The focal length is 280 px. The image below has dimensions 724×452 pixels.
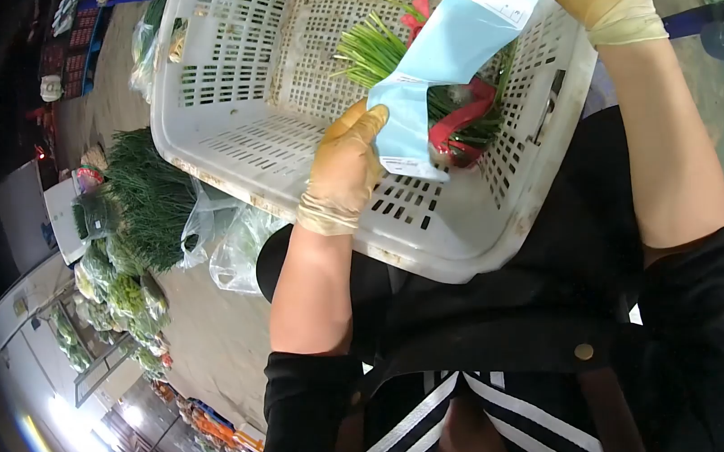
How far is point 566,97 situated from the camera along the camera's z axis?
196 millimetres

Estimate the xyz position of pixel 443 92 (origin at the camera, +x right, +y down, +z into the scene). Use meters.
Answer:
(0.172, -0.292, 0.534)

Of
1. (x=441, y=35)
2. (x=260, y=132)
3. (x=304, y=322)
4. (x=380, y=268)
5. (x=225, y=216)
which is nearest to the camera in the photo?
(x=441, y=35)

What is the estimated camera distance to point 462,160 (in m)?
0.580

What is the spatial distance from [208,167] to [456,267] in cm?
42.5

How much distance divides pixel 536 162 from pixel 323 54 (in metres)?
0.585

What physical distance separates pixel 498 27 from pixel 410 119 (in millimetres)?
120

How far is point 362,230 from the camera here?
0.365m

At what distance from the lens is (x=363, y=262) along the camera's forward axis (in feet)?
1.190

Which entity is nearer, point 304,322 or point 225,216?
point 304,322

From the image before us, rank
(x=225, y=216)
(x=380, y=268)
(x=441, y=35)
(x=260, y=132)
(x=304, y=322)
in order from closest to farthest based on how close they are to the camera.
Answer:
(x=441, y=35) → (x=304, y=322) → (x=380, y=268) → (x=260, y=132) → (x=225, y=216)

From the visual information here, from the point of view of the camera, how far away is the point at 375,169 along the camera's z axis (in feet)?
0.933

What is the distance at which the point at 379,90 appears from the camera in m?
0.241

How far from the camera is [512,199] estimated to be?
0.947 feet

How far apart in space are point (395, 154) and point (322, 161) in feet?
0.233

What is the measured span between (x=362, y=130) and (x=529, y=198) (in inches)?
7.25

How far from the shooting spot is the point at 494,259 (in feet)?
0.974

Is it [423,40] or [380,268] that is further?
[380,268]

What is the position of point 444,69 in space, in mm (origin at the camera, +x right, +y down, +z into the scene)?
(61, -121, 182)

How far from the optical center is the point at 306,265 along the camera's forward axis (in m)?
0.267

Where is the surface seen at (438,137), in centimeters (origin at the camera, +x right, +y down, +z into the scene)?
(16.1, -18.9, 55.2)

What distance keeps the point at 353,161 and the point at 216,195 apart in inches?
18.01
